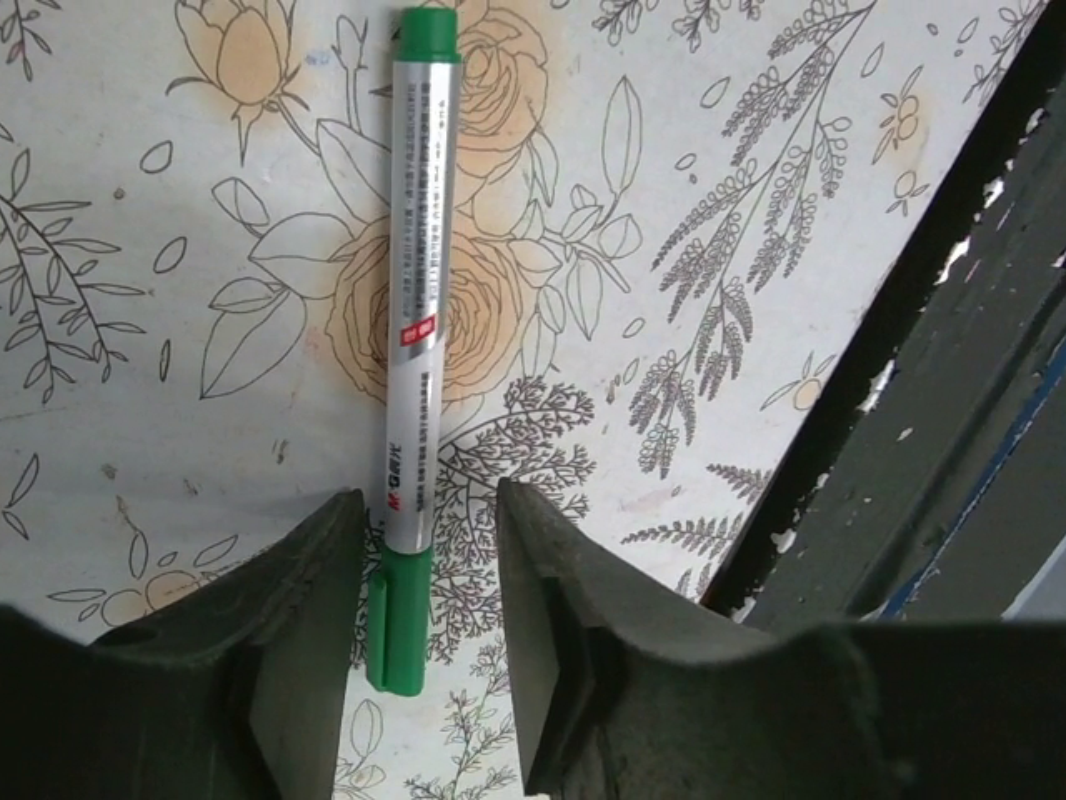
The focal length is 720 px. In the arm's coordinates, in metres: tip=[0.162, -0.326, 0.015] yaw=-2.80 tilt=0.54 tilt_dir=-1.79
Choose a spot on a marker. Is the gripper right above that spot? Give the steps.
Marker: at (427, 50)
Spot straight below the gripper: (428, 497)
Offset right in the image ≈ -0.001 m
Offset up in the image ≈ 0.083 m
Image right, in the arm's axes = (cos(yaw), sin(yaw)) = (cos(-2.80), sin(-2.80)) = (-0.942, -0.335)
Image up, in the arm's axes = (-sin(yaw), cos(yaw)) = (0.335, -0.942)
Move = offset right × image right + offset up × image up = -0.001 × (-0.942, -0.335) + 0.083 × (0.335, -0.942) = (0.029, -0.078) m
New position = tip + move = (0.162, -0.326) + (0.029, -0.078) = (0.191, -0.404) m
Distance to move = √(0.029² + (-0.078)²) = 0.083 m
Lined up (within 0.02 m)? 0.083 ≥ 0.02, so no
